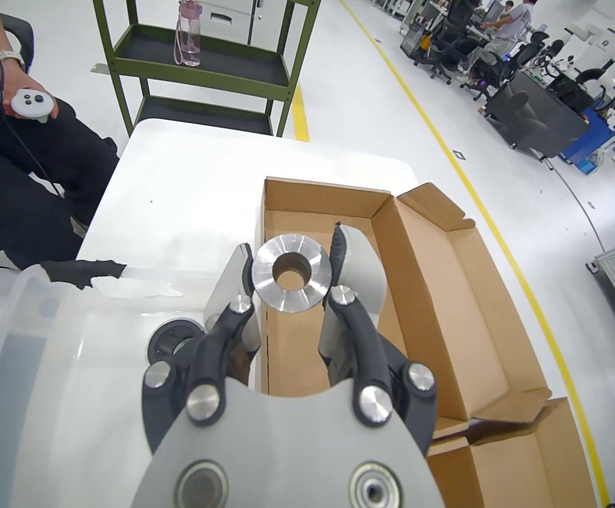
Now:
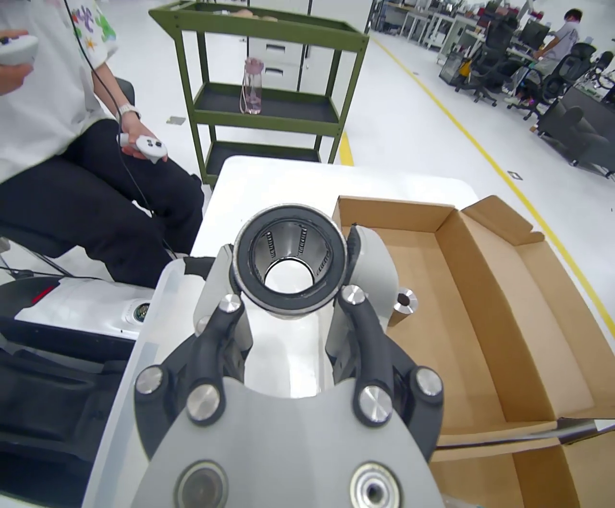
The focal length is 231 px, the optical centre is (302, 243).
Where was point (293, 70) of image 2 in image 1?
[243, 19]
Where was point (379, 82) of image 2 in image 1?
[340, 46]
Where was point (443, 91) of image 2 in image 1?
[402, 63]
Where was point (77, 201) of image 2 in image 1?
out of view
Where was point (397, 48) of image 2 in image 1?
[361, 11]
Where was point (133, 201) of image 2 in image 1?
[31, 173]
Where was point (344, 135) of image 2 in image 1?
[298, 102]
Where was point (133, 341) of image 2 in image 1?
[44, 340]
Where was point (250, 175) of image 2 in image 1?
[168, 144]
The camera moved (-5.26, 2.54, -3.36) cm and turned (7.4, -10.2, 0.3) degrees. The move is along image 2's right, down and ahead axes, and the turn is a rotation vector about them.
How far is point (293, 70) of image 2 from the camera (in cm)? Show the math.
In image 1: (243, 19)
Lens distortion: too large to triangulate
Depth ≈ 149.6 cm
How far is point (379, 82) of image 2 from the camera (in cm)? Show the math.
In image 1: (340, 46)
Lens distortion: too large to triangulate
Depth ≈ 265.3 cm
